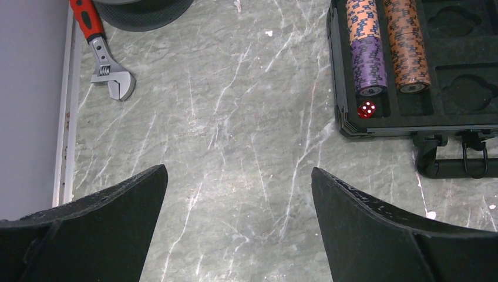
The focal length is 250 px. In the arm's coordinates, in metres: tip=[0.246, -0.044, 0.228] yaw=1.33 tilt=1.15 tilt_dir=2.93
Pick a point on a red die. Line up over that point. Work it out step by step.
Red die: at (367, 108)
Going straight down, the gripper lands at: (252, 194)
Gap right in the image: about 0.151 m
Gap up in the image: about 0.109 m
Image right, in the arm's axes = (cos(yaw), sin(yaw)) = (cos(1.33), sin(1.33)) = (0.238, 0.971)
Image up, in the arm's axes = (-sin(yaw), cos(yaw)) = (-0.971, 0.238)
Move = gap right * image right + gap up * image up = 0.151 * (0.238, 0.971) + 0.109 * (-0.971, 0.238) = (-0.070, 0.173) m
Target = tip + move = (0.246, -0.044) + (-0.070, 0.173) = (0.176, 0.129) m
Distance to move = sqrt((-0.070)^2 + 0.173^2) = 0.187 m
Lined up before the move (within 0.02 m)? 0.187 >= 0.02, so no
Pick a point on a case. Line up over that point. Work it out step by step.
Case: at (451, 110)
Going straight down, the gripper lands at: (252, 194)
Gap right in the image: about 0.256 m
Gap up in the image: about 0.105 m
Image right, in the arm's axes = (cos(yaw), sin(yaw)) = (cos(1.33), sin(1.33)) = (0.238, 0.971)
Image up, in the arm's axes = (-sin(yaw), cos(yaw)) = (-0.971, 0.238)
Move = gap right * image right + gap up * image up = 0.256 * (0.238, 0.971) + 0.105 * (-0.971, 0.238) = (-0.041, 0.274) m
Target = tip + move = (0.246, -0.044) + (-0.041, 0.274) = (0.205, 0.230) m
Distance to move = sqrt((-0.041)^2 + 0.274^2) = 0.277 m
Lined up before the move (within 0.02 m)? 0.277 >= 0.02, so no
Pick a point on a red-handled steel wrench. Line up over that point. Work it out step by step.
Red-handled steel wrench: at (111, 74)
Going straight down, the gripper lands at: (252, 194)
Gap right in the image: about -0.226 m
Gap up in the image: about 0.182 m
Image right, in the arm's axes = (cos(yaw), sin(yaw)) = (cos(1.33), sin(1.33)) = (0.238, 0.971)
Image up, in the arm's axes = (-sin(yaw), cos(yaw)) = (-0.971, 0.238)
Move = gap right * image right + gap up * image up = -0.226 * (0.238, 0.971) + 0.182 * (-0.971, 0.238) = (-0.231, -0.176) m
Target = tip + move = (0.246, -0.044) + (-0.231, -0.176) = (0.015, -0.220) m
Distance to move = sqrt((-0.231)^2 + (-0.176)^2) = 0.290 m
Lined up before the move (within 0.02 m)? 0.290 >= 0.02, so no
